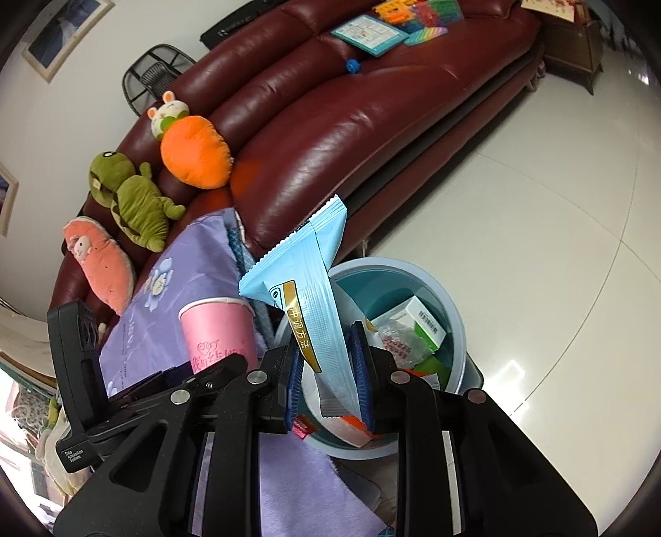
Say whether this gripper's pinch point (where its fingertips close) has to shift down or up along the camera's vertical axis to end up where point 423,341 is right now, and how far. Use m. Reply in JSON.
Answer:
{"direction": "down", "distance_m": 0.058}

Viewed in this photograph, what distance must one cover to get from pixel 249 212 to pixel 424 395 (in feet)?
1.91

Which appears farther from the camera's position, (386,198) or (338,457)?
(386,198)

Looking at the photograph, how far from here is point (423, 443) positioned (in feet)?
0.16

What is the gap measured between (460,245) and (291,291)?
72.1cm

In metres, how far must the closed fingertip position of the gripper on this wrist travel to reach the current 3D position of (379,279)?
0.21

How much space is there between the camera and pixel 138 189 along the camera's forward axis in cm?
72.7

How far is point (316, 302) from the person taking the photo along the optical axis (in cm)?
10.2

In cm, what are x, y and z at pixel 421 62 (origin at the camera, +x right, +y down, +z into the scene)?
(28.8, -62.0, 54.7)

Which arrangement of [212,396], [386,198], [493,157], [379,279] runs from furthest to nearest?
[493,157] > [386,198] > [379,279] > [212,396]

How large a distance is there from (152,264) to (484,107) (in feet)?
4.40

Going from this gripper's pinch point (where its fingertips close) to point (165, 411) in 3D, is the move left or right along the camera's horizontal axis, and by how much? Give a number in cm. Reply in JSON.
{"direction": "left", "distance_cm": 4.9}

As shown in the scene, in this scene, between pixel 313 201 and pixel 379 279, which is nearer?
pixel 379 279

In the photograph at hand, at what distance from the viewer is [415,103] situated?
0.52 m

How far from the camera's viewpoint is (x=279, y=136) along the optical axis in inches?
28.80

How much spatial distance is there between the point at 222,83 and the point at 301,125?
505 millimetres

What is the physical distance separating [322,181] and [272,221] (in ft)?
0.47

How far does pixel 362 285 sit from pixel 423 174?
508 mm

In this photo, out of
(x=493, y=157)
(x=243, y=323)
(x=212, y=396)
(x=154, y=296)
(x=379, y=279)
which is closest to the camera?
(x=212, y=396)

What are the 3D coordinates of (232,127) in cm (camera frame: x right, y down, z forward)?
(-36.5, -54.1, 83.7)

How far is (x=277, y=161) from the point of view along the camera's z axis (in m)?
0.61

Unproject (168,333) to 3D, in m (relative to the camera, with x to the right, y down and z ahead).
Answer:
(-0.274, 0.117, 0.369)

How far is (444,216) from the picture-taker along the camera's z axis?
2.498 ft

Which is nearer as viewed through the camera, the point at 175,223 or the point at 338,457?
the point at 338,457

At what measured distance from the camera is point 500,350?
499 mm

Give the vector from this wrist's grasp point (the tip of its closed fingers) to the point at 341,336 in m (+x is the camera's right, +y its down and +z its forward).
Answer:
(0.005, -0.008, -0.029)

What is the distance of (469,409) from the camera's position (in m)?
0.06
